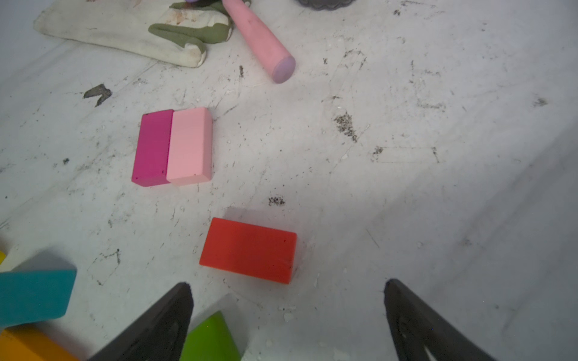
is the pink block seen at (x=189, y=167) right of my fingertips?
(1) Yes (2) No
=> (2) No
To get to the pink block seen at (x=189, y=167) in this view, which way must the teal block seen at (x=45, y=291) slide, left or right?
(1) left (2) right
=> (2) right
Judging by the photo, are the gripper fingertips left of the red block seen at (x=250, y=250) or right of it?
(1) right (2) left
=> (1) right
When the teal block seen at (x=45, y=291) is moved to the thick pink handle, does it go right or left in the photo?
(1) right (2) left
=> (1) right
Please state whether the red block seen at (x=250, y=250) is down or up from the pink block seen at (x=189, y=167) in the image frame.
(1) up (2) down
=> (2) down
